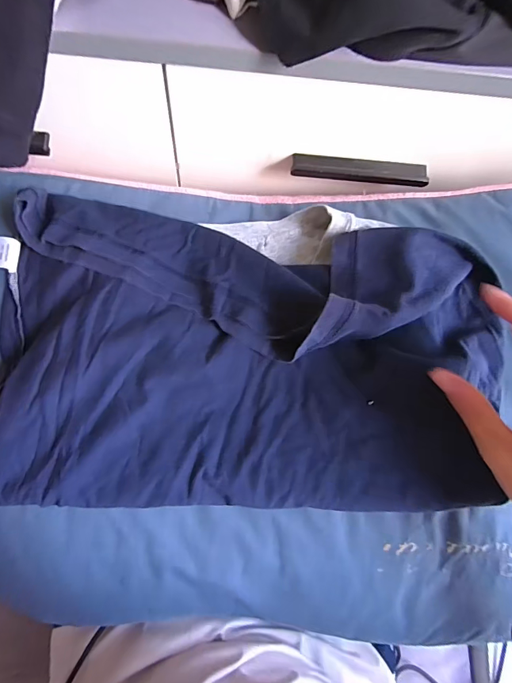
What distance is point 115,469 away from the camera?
27.8 centimetres

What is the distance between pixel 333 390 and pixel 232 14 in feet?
0.956

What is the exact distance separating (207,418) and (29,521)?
6.70 inches

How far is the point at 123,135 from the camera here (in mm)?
403

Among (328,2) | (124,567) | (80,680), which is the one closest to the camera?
(328,2)

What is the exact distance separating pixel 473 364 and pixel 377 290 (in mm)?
99

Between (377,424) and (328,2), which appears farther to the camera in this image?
(377,424)

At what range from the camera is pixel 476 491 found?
0.287m

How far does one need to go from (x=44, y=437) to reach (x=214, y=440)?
131mm

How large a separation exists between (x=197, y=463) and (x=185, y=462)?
0.010m

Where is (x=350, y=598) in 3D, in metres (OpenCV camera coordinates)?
(0.082, 0.225, 0.320)

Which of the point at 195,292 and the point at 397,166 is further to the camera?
the point at 397,166

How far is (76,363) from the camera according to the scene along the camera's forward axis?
27.9cm

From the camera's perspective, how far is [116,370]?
0.947ft

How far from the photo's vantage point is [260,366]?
325 millimetres

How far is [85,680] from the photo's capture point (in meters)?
0.329

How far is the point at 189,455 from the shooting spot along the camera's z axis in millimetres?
294

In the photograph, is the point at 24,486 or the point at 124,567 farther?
the point at 124,567

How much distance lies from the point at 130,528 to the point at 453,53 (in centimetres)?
44.3

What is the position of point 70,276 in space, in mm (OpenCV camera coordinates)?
(-160, -55, 305)

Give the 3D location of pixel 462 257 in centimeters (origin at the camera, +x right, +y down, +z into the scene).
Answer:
(17.9, -7.2, 33.3)

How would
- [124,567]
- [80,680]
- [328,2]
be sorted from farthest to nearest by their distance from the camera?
1. [80,680]
2. [124,567]
3. [328,2]

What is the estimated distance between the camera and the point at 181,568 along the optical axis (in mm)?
302
